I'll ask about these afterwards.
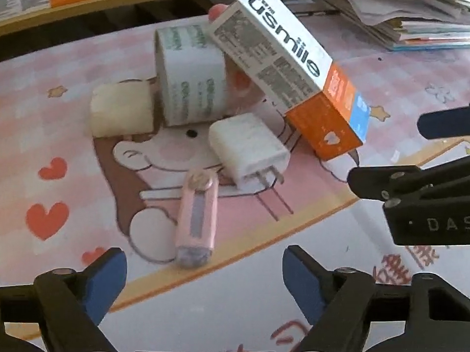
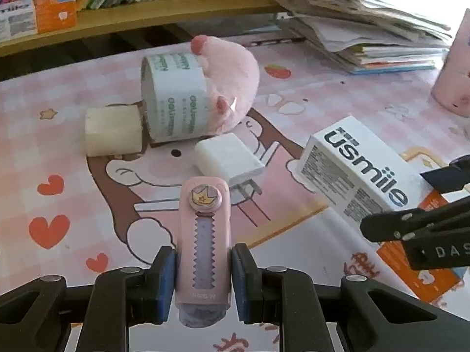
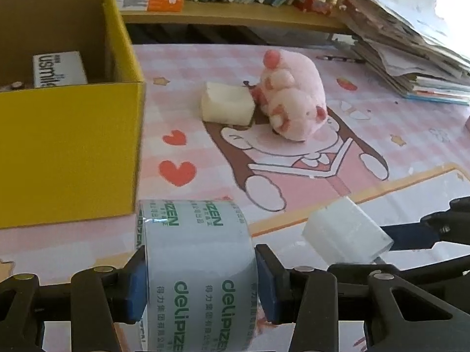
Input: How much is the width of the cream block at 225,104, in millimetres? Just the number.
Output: 60
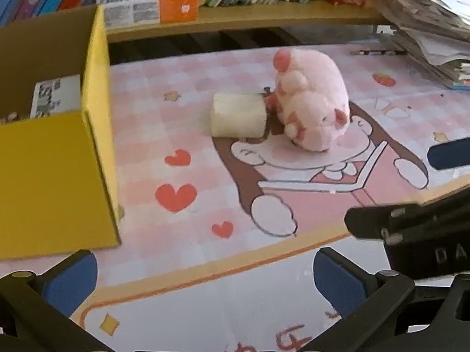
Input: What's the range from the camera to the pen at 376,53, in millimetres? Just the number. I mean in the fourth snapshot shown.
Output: 545
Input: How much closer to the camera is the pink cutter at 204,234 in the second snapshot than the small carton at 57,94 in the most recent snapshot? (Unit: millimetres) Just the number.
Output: 212
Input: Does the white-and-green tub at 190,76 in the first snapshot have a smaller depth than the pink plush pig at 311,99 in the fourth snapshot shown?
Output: Yes
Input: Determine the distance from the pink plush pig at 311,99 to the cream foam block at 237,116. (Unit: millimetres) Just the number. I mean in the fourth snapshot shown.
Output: 74
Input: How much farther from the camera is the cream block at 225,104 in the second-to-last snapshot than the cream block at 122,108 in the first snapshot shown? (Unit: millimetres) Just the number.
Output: 95
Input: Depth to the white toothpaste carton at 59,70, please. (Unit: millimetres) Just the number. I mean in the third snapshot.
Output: 344
